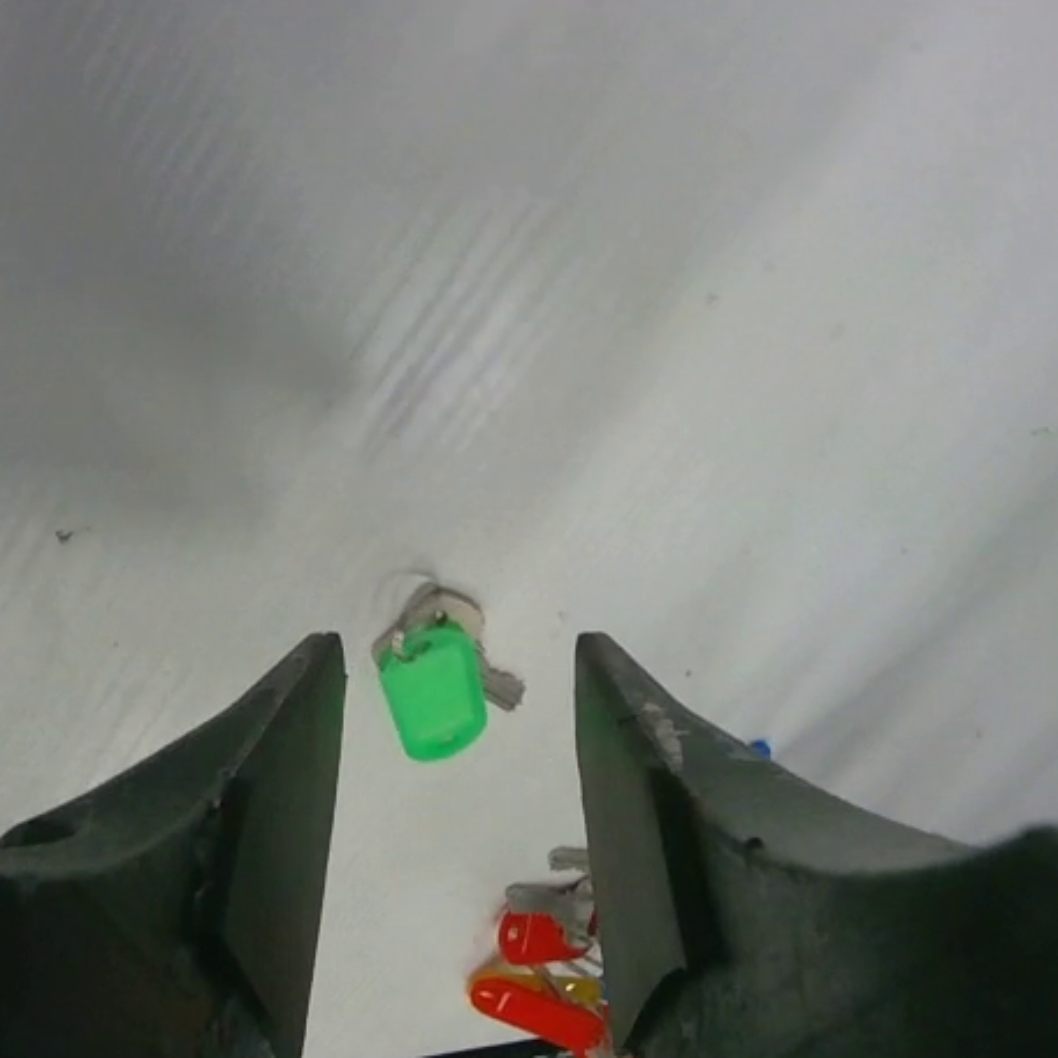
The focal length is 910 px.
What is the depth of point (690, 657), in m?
0.262
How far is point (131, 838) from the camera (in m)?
0.070
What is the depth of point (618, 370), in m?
0.183
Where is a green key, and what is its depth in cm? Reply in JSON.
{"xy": [432, 685], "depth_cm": 20.1}
